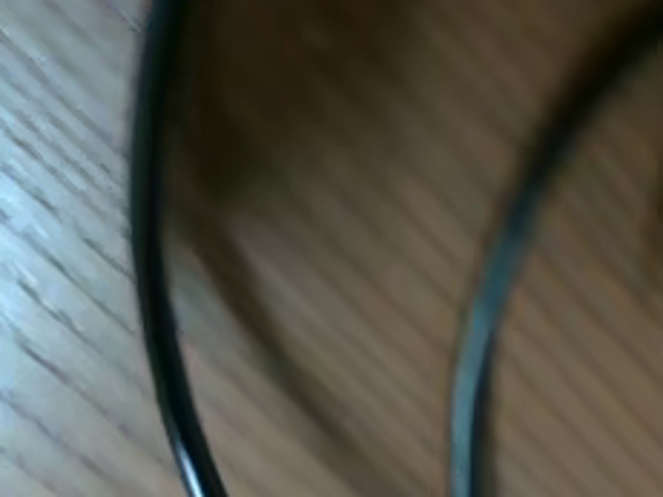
From where the picture was taken, the surface at (337, 380) is about 13 cm away.
Along the camera's viewing axis, the surface at (644, 262) is 13 cm out.
In this photo, of the surface at (153, 81) and the surface at (322, 440), the more distant one is the surface at (322, 440).
Looking through the camera, the surface at (314, 30) is about 11 cm away.
The distance between the camera and the surface at (228, 254) comes out to 12 cm.
